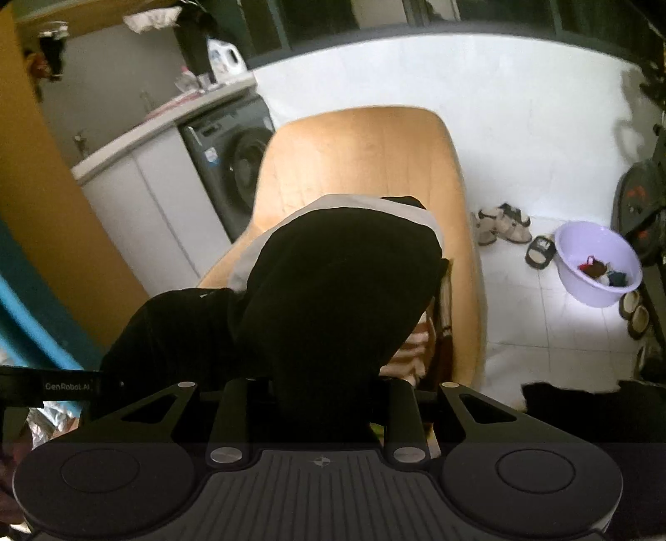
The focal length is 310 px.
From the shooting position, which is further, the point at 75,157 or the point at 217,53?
the point at 217,53

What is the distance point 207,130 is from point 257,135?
352mm

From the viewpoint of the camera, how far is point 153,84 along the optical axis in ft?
4.464

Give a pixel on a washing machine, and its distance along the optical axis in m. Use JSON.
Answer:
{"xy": [233, 162], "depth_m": 1.438}

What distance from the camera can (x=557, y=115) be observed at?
41.19 inches

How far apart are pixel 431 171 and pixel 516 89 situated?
3.827ft

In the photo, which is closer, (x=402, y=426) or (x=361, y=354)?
(x=402, y=426)

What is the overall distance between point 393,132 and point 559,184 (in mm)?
1384

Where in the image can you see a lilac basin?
(595, 261)

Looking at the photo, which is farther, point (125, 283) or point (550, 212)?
point (550, 212)

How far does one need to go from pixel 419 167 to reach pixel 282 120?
1.412 meters

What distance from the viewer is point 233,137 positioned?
4.656ft

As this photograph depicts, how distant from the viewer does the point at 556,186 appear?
1301mm

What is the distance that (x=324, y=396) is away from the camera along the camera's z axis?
0.094m

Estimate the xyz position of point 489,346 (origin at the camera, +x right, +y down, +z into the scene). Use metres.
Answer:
(0.638, 0.216, 1.047)

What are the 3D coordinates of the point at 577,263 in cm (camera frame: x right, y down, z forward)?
(124.6, -12.5, 113.1)

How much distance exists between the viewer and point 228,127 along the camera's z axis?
1375mm

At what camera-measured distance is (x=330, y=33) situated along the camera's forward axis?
50.94 inches

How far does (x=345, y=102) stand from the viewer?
149.4 centimetres
